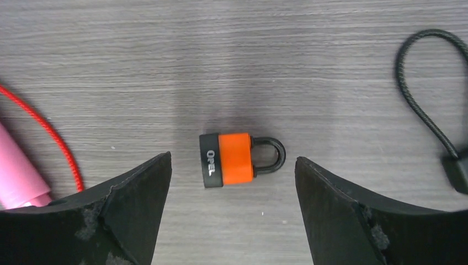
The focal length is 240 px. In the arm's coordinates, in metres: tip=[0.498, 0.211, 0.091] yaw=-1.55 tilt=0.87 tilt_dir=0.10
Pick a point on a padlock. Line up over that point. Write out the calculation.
Padlock: pixel (228, 168)
Going straight down, the gripper lands at: (236, 153)
Error right in the image: about -0.007 m
Error up in the image: about -0.012 m
Image right, in the arm's axes = (cos(yaw), sin(yaw)) = (cos(-1.55), sin(-1.55)) = (0.021, -1.000)
Image up, in the arm's axes = (-sin(yaw), cos(yaw)) = (1.000, 0.021)
Move = error right * image right + error up * image up = -0.007 * (0.021, -1.000) + (-0.012) * (1.000, 0.021) = (-0.012, 0.007) m
Target = tip + move = (0.498, 0.211) + (-0.012, 0.007) = (0.486, 0.218) m
Length of the move = sqrt((-0.012)^2 + 0.007^2) = 0.014 m
Lined up already (within 0.02 m)? 0.014 < 0.02, so yes
